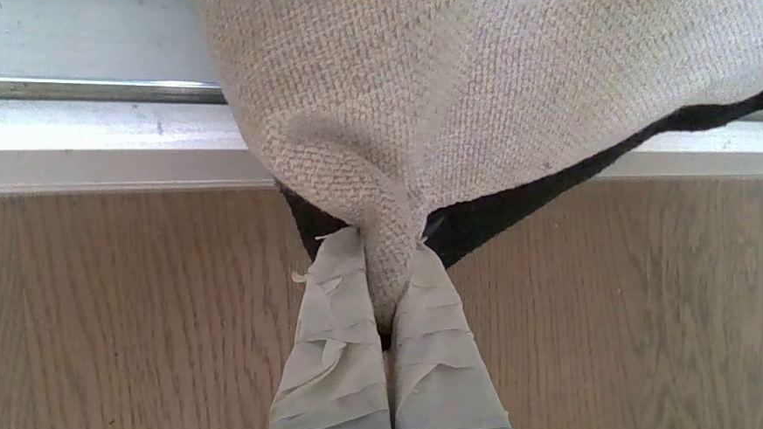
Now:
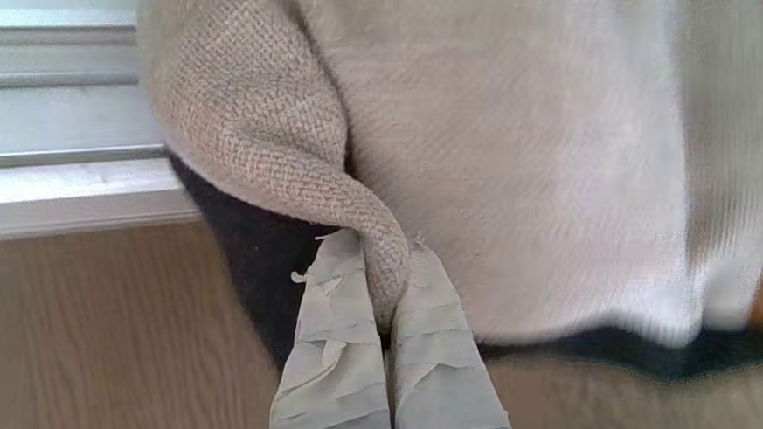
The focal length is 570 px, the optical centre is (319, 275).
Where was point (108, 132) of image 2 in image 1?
[169, 60]
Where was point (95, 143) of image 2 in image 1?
[150, 75]
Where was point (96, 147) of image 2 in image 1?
[151, 80]
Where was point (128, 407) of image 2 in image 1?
[153, 422]
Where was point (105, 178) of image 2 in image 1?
[160, 127]
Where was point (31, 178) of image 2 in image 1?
[57, 117]
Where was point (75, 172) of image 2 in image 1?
[120, 114]
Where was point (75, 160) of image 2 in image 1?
[121, 96]
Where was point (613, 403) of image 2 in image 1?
out of view
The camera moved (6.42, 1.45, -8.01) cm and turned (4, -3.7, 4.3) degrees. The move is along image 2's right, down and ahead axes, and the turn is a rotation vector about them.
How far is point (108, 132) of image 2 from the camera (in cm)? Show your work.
Match in image 1: (169, 60)
Lens distortion: small
With the camera's turn undone = (169, 60) rotated by (-4, 3.7, -4.3) degrees = (197, 117)
Disparity in x = 197 − 108 = 89 px
Pixels from centre = 197 − 319 = -122 px
Depth = (focal length × move right − pixels from centre × move ahead) ÷ disparity = (570 × 6.42 − (-122) × (-8.01)) ÷ 89 = (3659.4 − 977.22) ÷ 89 = 2682.18 ÷ 89 = 30.1 cm
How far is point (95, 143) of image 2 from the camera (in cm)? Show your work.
Match in image 1: (150, 75)
Lens distortion: small
With the camera's turn undone = (150, 75) rotated by (-4, 3.7, -4.3) degrees = (180, 133)
Disparity in x = 180 − 95 = 85 px
Pixels from centre = 180 − 319 = -139 px
Depth = (focal length × move right − pixels from centre × move ahead) ÷ disparity = (570 × 6.42 − (-139) × (-8.01)) ÷ 85 = (3659.4 − 1113.39) ÷ 85 = 2546.01 ÷ 85 = 30.0 cm
